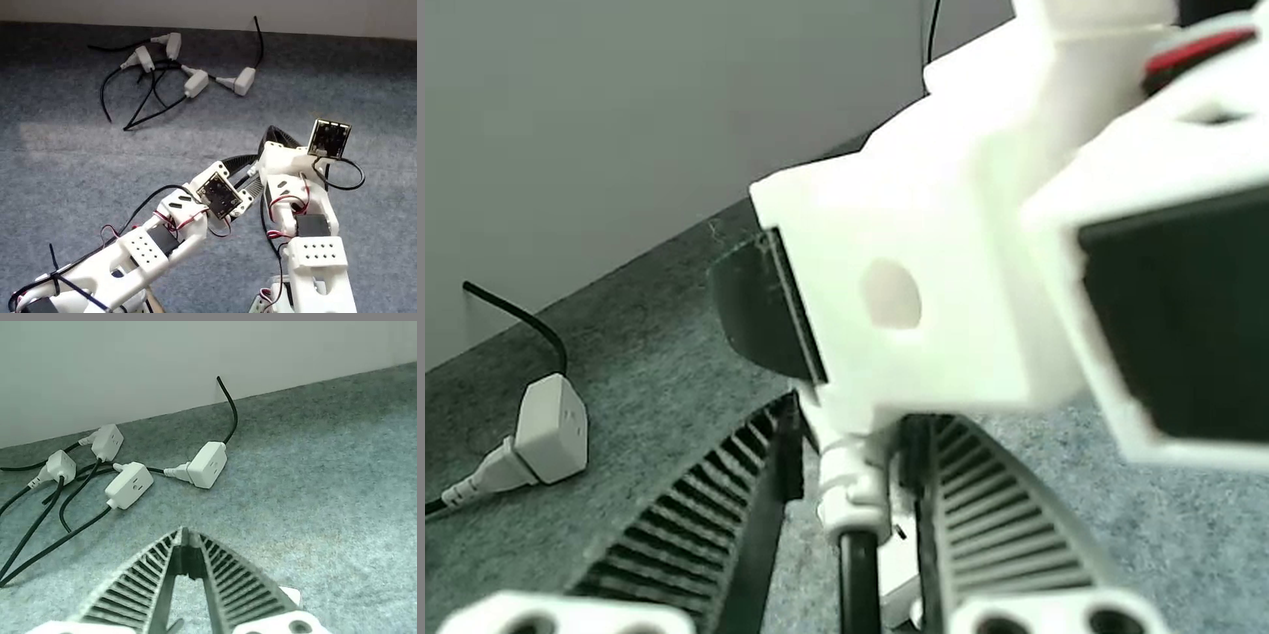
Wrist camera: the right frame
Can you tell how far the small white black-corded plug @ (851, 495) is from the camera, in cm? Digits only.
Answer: 11.3
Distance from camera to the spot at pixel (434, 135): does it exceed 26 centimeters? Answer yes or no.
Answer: Yes.
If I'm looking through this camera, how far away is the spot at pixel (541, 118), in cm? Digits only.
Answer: 55.7
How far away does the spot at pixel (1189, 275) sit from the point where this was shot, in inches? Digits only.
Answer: 2.7
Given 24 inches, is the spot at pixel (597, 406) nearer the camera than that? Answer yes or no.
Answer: Yes.
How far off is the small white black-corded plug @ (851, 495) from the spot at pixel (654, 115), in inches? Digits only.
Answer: 22.2
